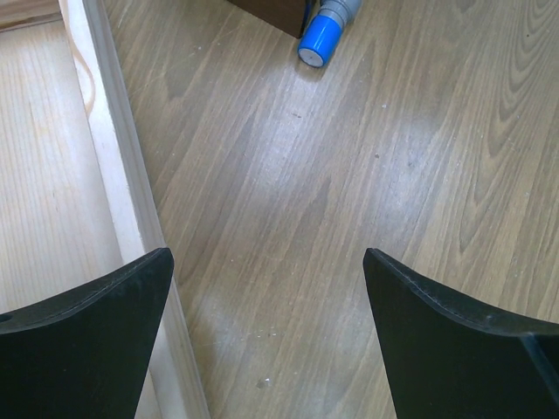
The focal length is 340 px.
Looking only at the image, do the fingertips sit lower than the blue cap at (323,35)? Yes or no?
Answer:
yes
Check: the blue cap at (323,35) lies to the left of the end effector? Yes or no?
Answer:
no
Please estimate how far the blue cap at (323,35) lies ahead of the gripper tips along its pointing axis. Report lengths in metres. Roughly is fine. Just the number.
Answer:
0.21
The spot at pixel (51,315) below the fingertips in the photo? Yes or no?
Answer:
yes
